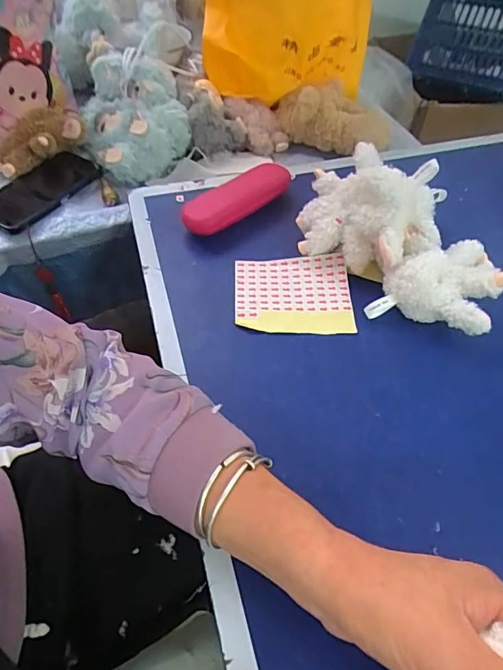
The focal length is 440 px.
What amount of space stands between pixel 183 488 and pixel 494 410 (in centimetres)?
28.6

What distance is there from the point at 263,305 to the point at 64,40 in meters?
0.57

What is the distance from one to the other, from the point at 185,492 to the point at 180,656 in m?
0.60

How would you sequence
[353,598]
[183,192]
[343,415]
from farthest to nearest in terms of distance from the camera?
[183,192] > [343,415] > [353,598]

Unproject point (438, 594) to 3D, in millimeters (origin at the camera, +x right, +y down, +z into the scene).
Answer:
(91, 126, 213)

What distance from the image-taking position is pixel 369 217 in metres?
0.44

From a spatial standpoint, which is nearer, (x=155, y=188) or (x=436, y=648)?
(x=436, y=648)

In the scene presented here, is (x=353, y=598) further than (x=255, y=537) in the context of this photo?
No

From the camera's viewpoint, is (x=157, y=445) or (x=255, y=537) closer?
(x=255, y=537)

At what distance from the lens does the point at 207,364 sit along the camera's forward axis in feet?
1.33

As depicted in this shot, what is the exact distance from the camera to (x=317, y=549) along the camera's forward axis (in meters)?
0.24

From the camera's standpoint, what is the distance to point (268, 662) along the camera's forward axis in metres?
0.28

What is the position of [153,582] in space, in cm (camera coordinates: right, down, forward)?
(-9.4, 23.6, 41.8)

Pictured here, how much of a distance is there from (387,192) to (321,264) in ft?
0.32

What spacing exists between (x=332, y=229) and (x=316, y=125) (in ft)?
0.89

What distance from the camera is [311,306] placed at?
0.45 metres

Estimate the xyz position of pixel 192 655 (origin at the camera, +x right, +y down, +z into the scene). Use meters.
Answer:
(-0.096, 0.520, 0.711)

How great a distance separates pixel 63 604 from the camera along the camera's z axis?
1.345 feet

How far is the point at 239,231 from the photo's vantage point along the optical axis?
1.664 feet

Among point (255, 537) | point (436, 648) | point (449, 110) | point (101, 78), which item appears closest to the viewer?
point (436, 648)

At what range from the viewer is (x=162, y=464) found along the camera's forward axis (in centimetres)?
28.9

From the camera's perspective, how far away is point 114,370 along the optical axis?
329 mm

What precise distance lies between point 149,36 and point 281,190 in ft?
1.04
